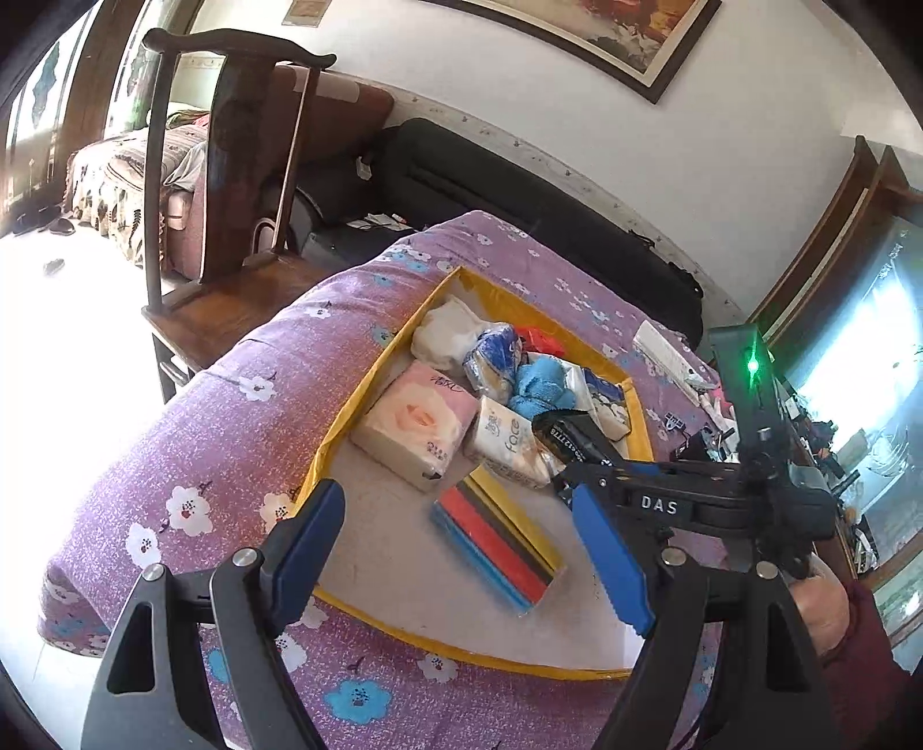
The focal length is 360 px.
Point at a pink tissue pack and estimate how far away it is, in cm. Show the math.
Location: (416, 427)
Endpoints: (379, 397), (458, 450)
Size in the image = √((458 − 379)² + (450 − 397)²) = 95 px
Physical size ≈ 5.5 cm
Depth = focal length × physical size / size in the image = 360 × 5.5 / 95 = 20.8 cm
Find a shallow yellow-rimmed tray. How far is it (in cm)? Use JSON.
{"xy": [375, 380], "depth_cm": 19.4}
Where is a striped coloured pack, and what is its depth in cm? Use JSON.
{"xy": [495, 547], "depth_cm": 17.5}
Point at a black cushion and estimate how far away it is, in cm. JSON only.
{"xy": [519, 191], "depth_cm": 142.7}
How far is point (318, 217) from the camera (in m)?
1.09
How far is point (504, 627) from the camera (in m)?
0.16
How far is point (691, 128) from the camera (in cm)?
116.1
